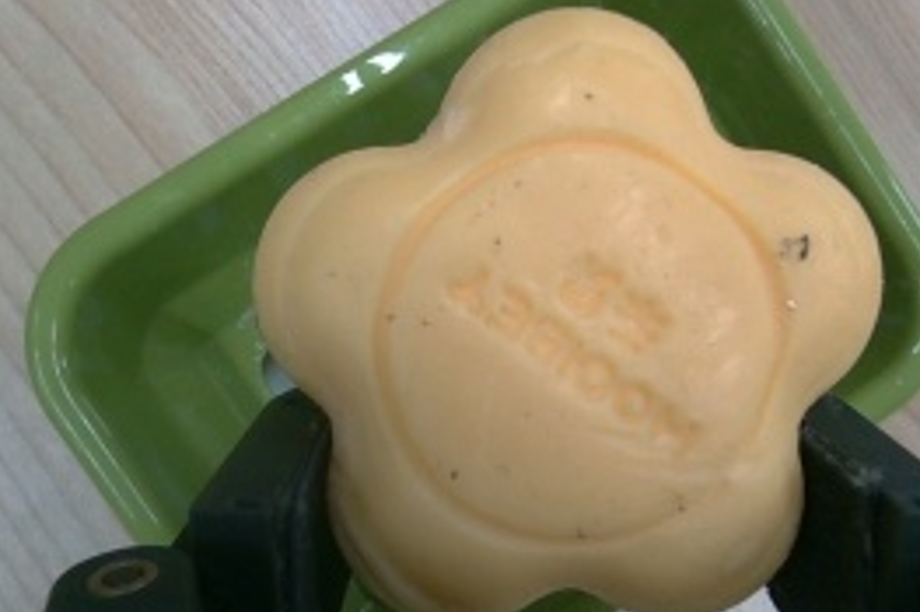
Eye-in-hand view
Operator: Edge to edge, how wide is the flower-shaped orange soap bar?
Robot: 0.059 meters
